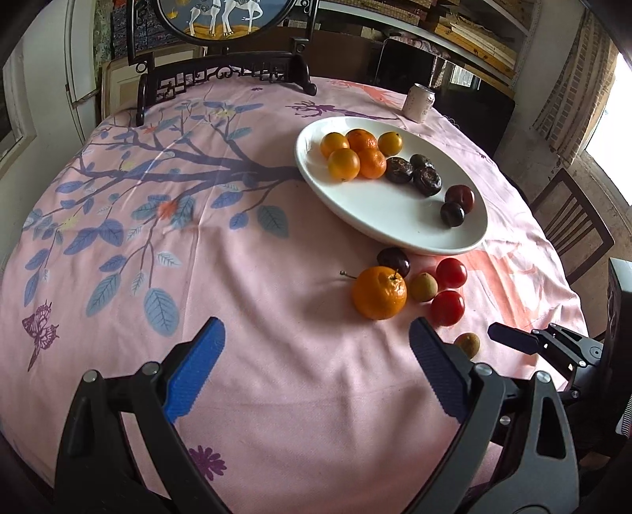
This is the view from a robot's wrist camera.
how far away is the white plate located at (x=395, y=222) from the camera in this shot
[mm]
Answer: About 243 millimetres.
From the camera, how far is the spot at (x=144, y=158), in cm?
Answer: About 25.4 centimetres.
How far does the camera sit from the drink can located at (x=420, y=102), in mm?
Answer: About 445 millimetres.
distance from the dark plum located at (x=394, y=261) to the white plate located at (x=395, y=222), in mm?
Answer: About 67 millimetres.
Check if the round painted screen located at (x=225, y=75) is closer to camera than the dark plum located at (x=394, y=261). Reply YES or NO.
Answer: NO.
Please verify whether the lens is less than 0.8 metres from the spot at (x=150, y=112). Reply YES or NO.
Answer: YES.
